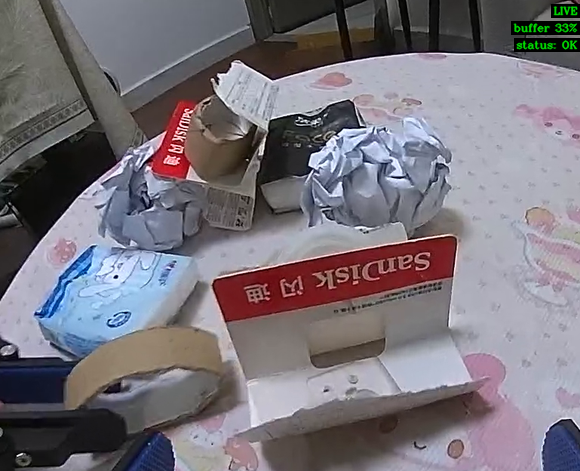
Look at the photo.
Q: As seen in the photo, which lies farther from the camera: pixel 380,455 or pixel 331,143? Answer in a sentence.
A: Pixel 331,143 is more distant.
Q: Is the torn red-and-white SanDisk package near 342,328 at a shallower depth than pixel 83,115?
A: Yes
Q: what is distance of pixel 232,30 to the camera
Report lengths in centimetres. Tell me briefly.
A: Depth: 229.3 cm.
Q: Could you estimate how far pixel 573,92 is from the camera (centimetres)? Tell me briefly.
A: Looks like 27.1 cm.
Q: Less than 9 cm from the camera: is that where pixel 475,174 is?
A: No
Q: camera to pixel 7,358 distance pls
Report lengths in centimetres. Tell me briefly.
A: About 15.7 cm.
